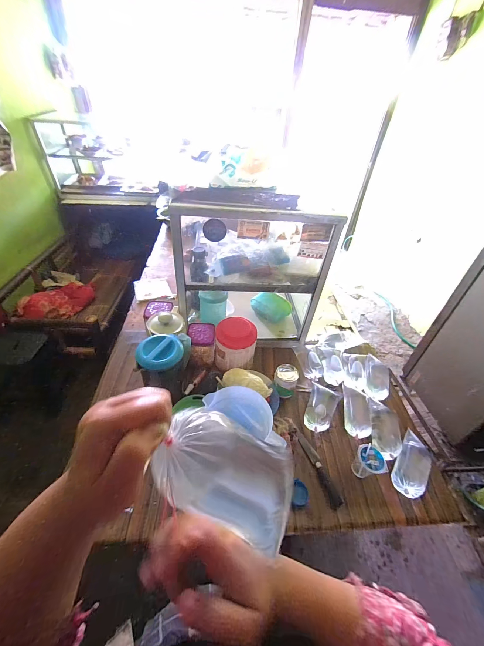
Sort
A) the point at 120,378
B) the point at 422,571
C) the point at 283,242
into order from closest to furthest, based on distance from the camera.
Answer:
the point at 283,242 < the point at 120,378 < the point at 422,571

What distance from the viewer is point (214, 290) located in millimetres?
913

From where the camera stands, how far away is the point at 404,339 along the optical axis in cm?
244.9

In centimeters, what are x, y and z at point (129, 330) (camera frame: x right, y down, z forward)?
(-47.7, 3.2, 111.7)

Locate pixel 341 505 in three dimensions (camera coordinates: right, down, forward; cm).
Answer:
(26.7, 48.7, 70.4)

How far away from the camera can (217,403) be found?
64.1cm

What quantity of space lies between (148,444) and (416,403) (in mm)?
2031

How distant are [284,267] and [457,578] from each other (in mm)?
1390

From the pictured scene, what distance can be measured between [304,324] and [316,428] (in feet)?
1.286

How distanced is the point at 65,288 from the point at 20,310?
39.4cm

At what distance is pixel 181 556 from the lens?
0.590 ft

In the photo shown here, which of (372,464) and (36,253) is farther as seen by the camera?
(36,253)

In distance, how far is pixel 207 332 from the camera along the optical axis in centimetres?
93.5

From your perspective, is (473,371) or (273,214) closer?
(273,214)

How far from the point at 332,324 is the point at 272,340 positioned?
0.359 meters

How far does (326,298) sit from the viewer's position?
55.99 inches

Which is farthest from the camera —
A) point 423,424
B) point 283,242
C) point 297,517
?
point 423,424

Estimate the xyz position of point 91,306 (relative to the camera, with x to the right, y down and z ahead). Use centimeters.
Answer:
(-114.1, -12.7, 199.6)

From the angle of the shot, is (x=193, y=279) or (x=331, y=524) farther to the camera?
(x=193, y=279)

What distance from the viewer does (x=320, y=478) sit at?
2.453 ft

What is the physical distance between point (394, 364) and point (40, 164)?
317.9 cm

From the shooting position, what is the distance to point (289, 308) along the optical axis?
1145 millimetres

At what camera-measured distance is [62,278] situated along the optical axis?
2.050 metres
